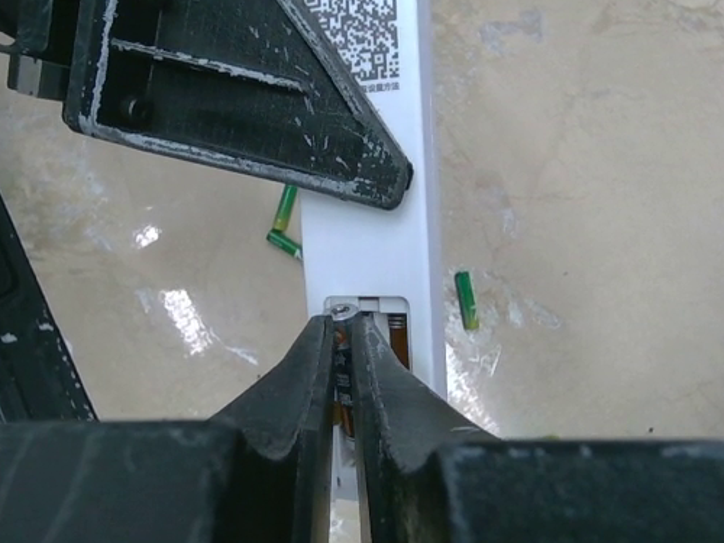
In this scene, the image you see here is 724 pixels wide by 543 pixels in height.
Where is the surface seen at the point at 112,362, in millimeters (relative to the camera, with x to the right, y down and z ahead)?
(-189, 69, 426)

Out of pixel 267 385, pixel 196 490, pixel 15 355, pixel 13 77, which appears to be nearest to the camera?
pixel 196 490

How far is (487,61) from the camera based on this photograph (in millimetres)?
469

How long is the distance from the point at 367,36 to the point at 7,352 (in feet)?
1.344

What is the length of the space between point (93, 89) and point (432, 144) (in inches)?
3.37

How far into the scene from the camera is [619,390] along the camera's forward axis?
1.373 ft

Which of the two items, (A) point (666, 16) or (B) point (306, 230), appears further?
(A) point (666, 16)

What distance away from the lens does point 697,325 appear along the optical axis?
42.7 cm

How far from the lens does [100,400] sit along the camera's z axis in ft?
1.381

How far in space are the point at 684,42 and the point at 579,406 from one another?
313 millimetres

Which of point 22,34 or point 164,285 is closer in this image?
point 22,34

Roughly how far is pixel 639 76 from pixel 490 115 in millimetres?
128

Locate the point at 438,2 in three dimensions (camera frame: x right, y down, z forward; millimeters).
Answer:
(65, -230, 480)

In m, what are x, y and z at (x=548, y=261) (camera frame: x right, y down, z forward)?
(0.142, -0.008, 0.437)

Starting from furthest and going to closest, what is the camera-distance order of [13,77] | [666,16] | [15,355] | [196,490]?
[666,16], [15,355], [13,77], [196,490]

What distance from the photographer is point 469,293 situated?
1.398ft

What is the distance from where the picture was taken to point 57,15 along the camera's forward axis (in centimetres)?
13.6

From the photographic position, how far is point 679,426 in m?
0.413

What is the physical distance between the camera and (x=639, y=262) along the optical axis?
1.430 ft

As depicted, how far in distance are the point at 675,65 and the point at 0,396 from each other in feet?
1.941

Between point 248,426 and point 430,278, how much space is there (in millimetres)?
79

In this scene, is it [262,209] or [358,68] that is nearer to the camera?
[358,68]

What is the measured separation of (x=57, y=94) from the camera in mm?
139
